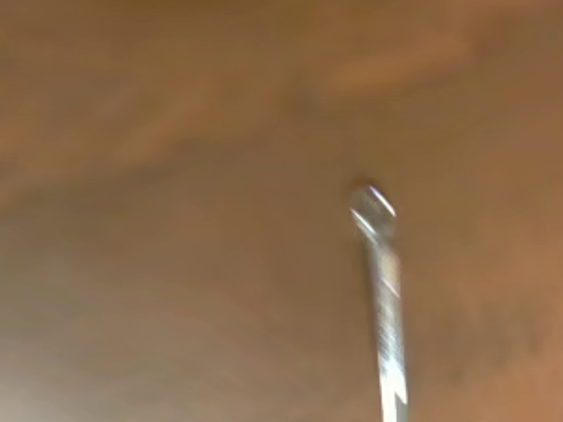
camera depth of the surface at <534, 260>:
0.38 metres
distant one of the surface at <543, 71>, the surface at <204, 10>:
the surface at <543, 71>
the surface at <290, 372> camera range:
0.33 metres
point-to-point distance the surface at <520, 217>–the surface at <290, 167>:
0.14 metres
distance camera to the surface at <311, 191>:
0.34 metres
distance the surface at <534, 260> to the surface at <311, 191>:
0.14 metres
the surface at <520, 217> range from camera:
0.37 metres
